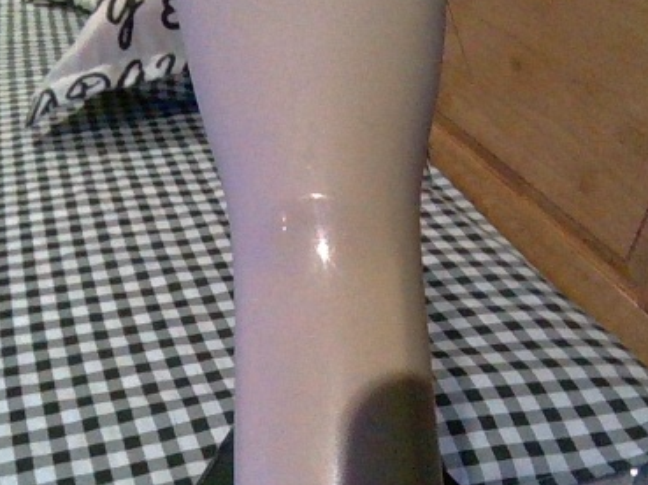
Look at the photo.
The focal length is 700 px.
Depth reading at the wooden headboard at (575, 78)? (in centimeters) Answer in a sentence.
The distance between the camera and the wooden headboard at (575, 78) comes out to 56 cm.
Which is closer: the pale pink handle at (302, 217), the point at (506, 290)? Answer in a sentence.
Of the pale pink handle at (302, 217) and the point at (506, 290), nearest the camera position is the pale pink handle at (302, 217).
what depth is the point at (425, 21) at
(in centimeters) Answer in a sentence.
Judging by eye, the point at (425, 21) is 10 cm from the camera.
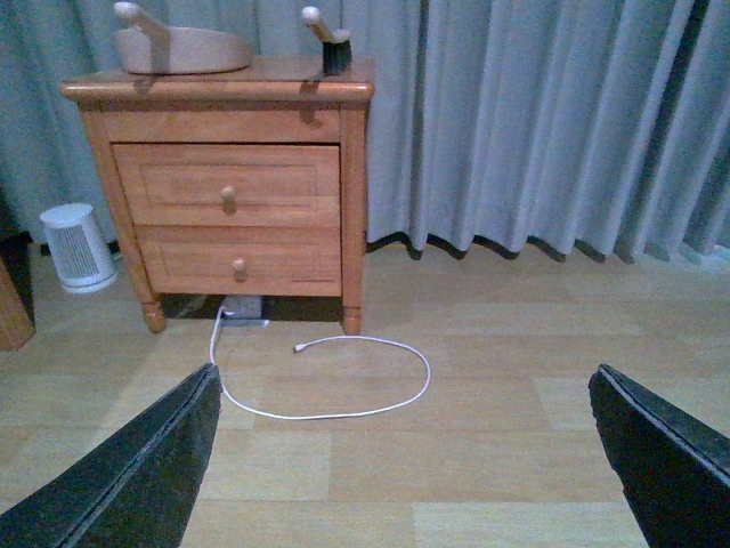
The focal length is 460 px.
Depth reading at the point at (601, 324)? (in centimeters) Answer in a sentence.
The distance between the camera and the point at (601, 324) comes out to 101 cm.
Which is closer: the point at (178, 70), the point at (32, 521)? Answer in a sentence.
Of the point at (178, 70) and the point at (32, 521), nearest the camera position is the point at (32, 521).
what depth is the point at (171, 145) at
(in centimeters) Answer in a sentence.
Judging by eye, the point at (171, 145) is 75 cm from the camera.
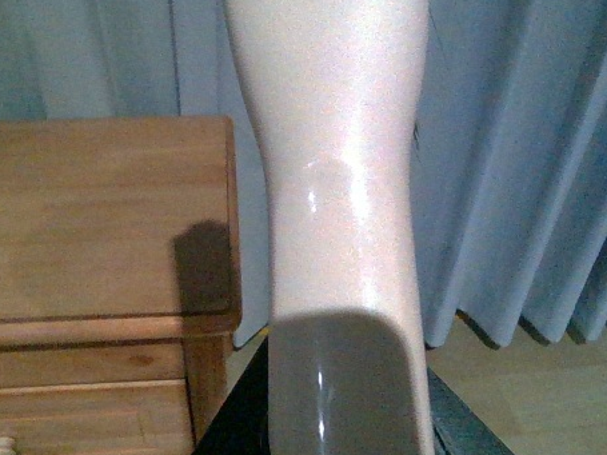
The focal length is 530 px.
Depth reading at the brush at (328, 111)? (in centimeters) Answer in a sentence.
The distance between the camera and the brush at (328, 111) comes out to 8 cm.
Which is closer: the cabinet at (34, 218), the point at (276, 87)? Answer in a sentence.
Of the cabinet at (34, 218) and the point at (276, 87), nearest the camera position is the point at (276, 87).
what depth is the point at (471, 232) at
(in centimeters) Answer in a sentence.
Judging by eye, the point at (471, 232) is 94 cm from the camera.
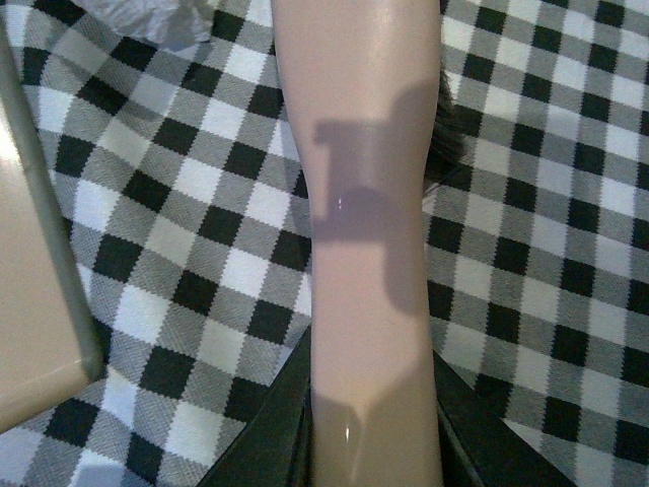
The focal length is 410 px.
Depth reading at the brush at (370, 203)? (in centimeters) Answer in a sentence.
The distance between the camera and the brush at (370, 203) comes out to 8 cm.
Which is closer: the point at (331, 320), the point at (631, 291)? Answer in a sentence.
Of the point at (331, 320) and the point at (631, 291), nearest the camera position is the point at (331, 320).
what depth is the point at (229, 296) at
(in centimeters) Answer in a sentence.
Judging by eye, the point at (229, 296) is 11 cm from the camera.
